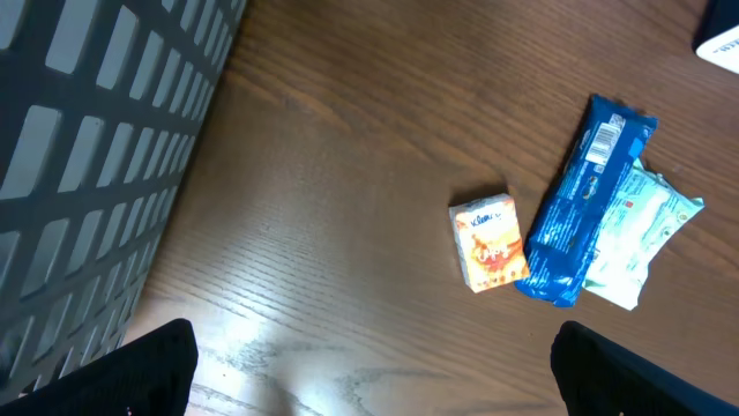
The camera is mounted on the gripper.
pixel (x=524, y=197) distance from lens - 346 mm.
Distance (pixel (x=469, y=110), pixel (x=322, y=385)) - 279 mm.
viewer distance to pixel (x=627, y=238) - 328 mm.
